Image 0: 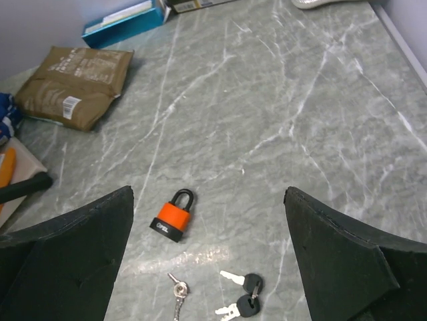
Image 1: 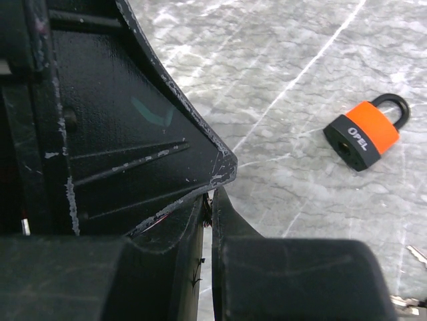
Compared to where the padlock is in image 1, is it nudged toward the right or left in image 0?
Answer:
left
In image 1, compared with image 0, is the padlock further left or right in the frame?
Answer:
right
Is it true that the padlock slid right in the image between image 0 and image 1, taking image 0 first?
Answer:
yes
